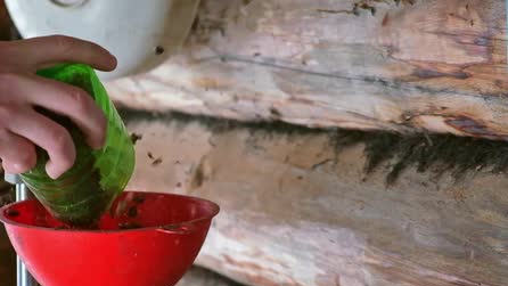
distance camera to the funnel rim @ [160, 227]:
104.0 cm
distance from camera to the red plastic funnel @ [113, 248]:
103.5 cm
